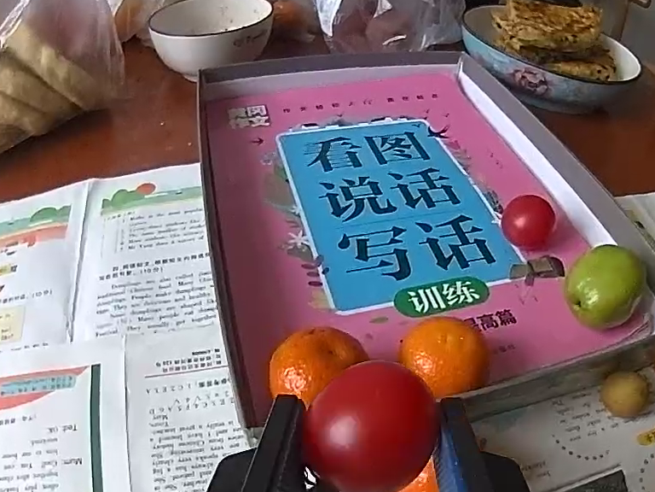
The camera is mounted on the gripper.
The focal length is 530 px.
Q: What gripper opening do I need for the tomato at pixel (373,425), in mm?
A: Around 27mm.
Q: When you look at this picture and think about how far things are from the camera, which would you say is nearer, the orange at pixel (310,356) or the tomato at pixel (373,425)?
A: The tomato.
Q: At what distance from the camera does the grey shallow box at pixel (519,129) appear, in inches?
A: Around 14.6in.
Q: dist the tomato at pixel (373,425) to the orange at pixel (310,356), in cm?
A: Around 9.3cm.
